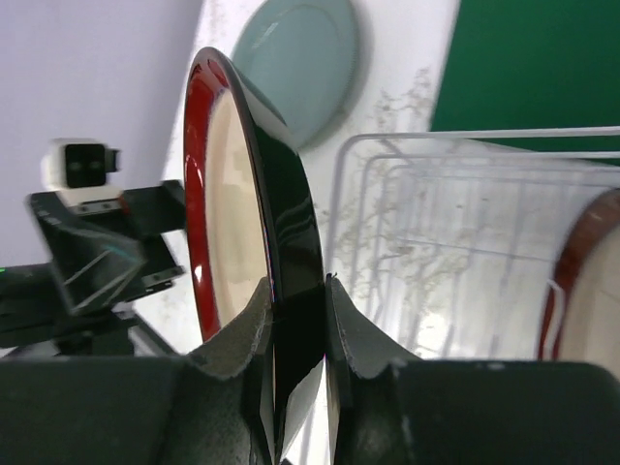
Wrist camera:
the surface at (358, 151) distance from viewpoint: 42.7cm
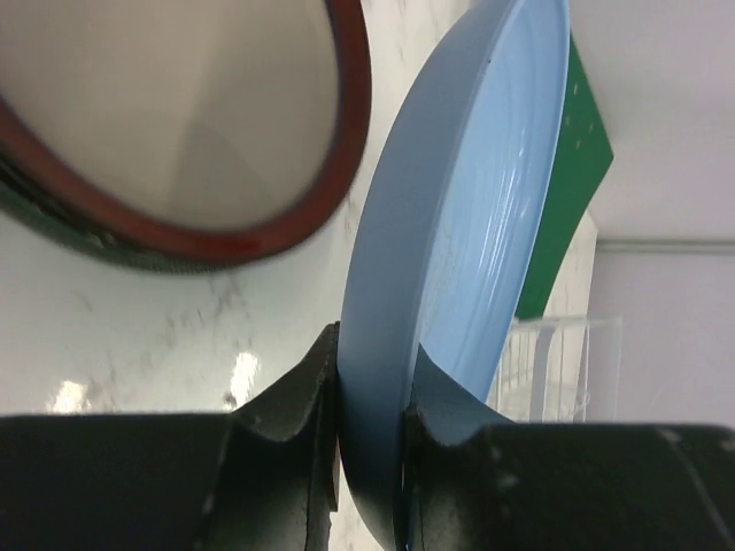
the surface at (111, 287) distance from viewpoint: 19.7cm
